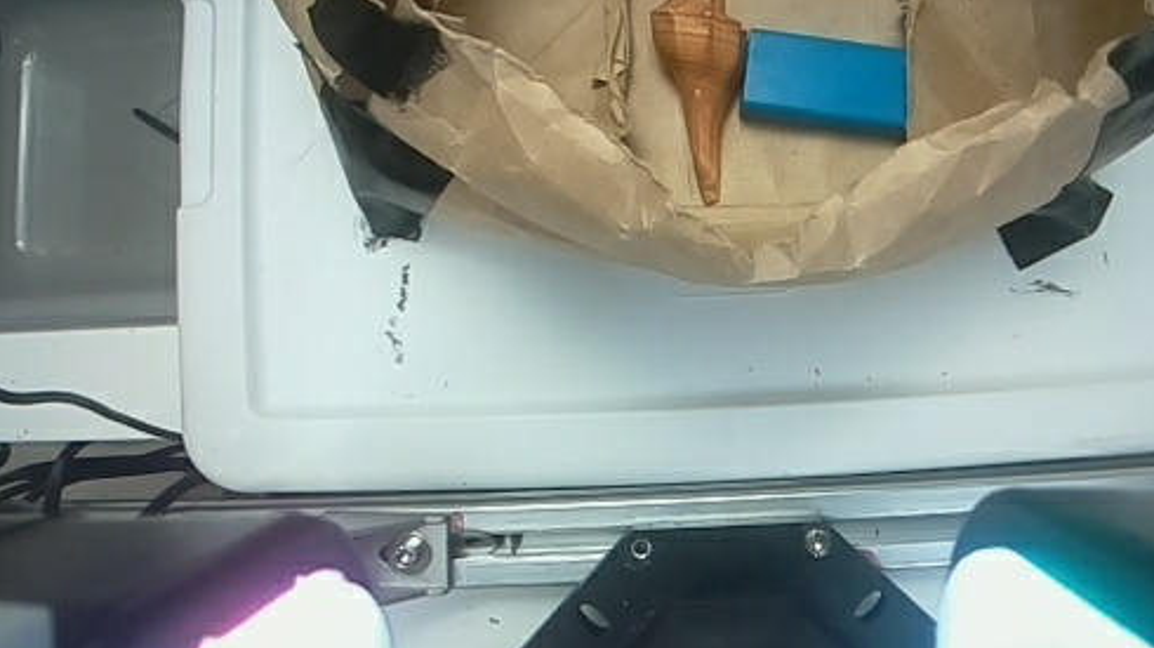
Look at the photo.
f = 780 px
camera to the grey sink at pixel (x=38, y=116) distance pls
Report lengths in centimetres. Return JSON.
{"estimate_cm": 32.5}
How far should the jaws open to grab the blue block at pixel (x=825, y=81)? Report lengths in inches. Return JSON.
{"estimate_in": 1.2}
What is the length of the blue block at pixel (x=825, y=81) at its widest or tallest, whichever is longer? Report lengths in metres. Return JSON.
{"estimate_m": 0.060}
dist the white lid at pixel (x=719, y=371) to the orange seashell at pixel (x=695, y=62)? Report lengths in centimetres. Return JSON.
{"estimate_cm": 11.0}
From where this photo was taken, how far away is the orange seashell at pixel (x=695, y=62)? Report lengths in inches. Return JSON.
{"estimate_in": 10.7}
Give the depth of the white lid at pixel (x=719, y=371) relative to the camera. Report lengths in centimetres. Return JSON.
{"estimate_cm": 28.4}
